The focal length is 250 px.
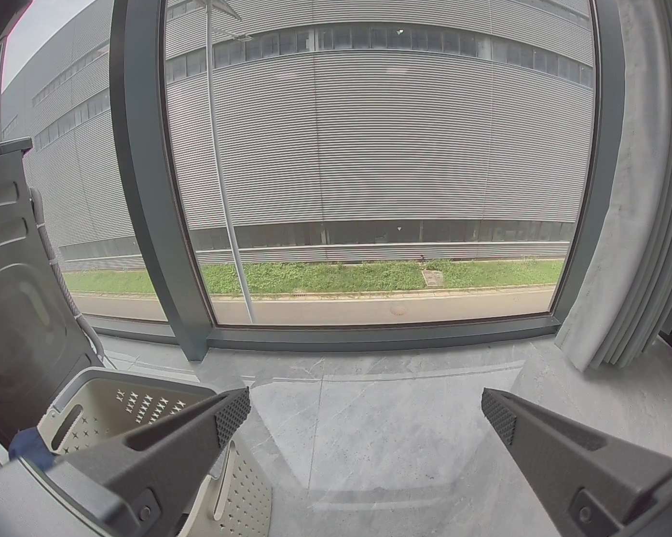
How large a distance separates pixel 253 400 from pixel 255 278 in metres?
0.41

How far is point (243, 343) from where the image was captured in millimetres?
907

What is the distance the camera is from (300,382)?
30.50 inches

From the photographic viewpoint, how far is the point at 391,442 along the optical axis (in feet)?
1.85

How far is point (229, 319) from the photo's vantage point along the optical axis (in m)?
0.97

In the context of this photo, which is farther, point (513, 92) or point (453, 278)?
point (453, 278)

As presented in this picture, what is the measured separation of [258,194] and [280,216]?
0.307ft

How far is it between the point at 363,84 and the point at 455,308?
816 mm

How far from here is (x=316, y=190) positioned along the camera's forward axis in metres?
0.73

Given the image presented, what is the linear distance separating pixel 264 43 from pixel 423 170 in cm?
58.7

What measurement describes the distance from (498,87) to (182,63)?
0.94m

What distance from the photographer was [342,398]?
0.71 metres

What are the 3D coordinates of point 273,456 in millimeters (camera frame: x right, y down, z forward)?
(-170, 483, 552)

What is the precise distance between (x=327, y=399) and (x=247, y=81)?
0.95 m

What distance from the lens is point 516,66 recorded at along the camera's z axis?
19.47 inches

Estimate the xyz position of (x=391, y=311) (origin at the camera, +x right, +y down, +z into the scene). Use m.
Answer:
(0.205, 0.160, 0.905)

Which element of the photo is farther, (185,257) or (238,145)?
(185,257)

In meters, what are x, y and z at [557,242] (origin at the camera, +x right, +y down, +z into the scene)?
(0.826, -0.098, 0.730)

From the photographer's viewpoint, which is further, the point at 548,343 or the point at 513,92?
the point at 548,343

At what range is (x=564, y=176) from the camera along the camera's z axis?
622 mm

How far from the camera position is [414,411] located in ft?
2.10
